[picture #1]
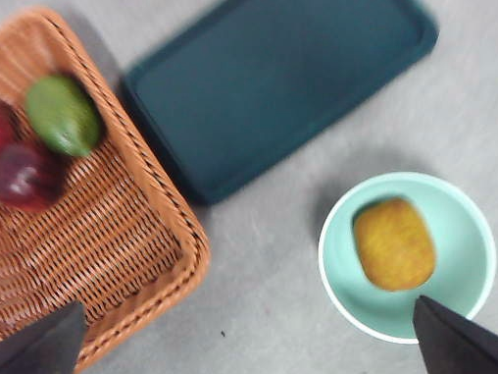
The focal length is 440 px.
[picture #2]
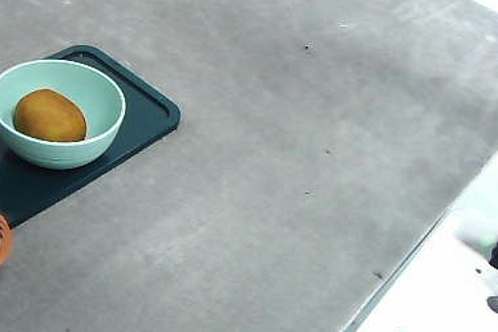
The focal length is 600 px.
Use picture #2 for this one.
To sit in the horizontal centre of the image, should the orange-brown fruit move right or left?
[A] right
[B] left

A

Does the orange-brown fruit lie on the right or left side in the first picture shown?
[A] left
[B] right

B

